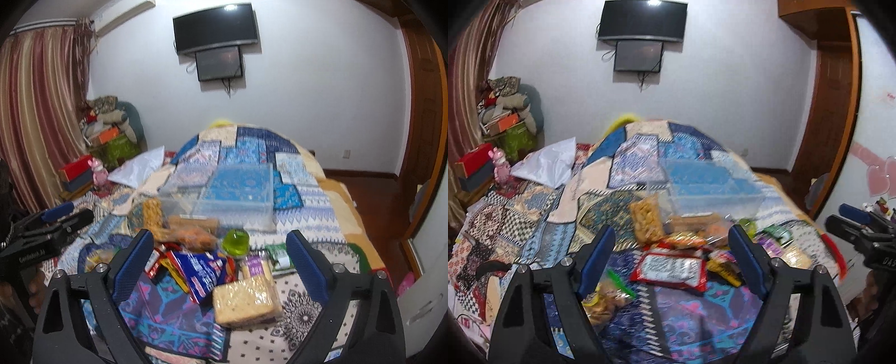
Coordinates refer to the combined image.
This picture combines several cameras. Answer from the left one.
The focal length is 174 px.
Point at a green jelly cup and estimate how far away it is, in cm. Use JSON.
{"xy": [235, 241], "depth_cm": 29.0}
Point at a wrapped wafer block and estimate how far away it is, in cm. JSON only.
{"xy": [246, 301], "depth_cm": 17.7}
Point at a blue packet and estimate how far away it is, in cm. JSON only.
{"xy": [202, 269], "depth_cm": 22.1}
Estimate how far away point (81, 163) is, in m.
0.960
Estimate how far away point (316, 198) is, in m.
0.389
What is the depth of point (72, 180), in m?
0.898
